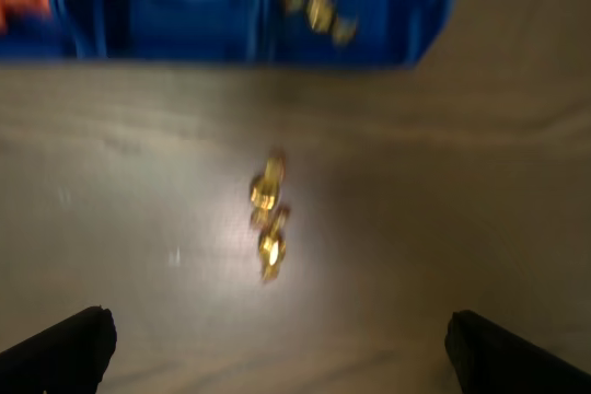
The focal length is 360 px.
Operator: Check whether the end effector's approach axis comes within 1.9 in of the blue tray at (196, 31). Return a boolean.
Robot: False
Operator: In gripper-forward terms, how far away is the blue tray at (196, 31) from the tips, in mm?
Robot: Estimated 185 mm.
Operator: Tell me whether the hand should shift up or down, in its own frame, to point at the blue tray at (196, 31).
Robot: You'd move up.
